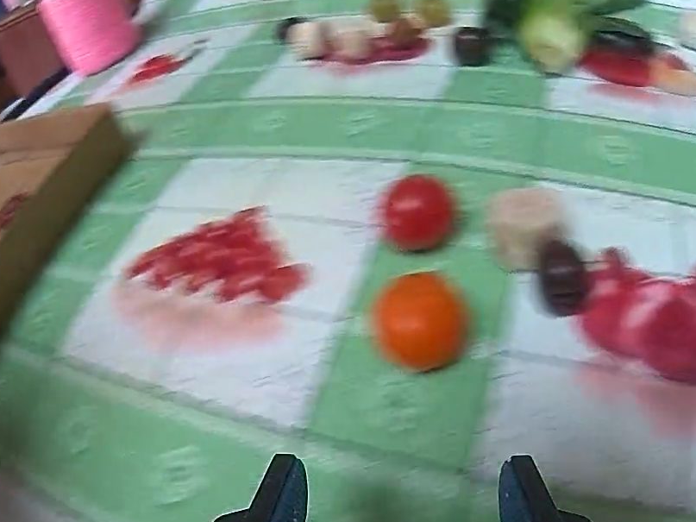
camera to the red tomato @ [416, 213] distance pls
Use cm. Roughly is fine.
19 cm
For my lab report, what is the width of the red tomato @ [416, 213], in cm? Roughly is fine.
3 cm
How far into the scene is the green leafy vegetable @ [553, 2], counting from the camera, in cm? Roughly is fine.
27 cm
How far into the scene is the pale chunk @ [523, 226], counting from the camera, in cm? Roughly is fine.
18 cm
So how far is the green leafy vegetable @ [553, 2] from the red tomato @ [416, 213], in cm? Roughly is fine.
19 cm
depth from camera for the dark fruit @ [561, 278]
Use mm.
172 mm
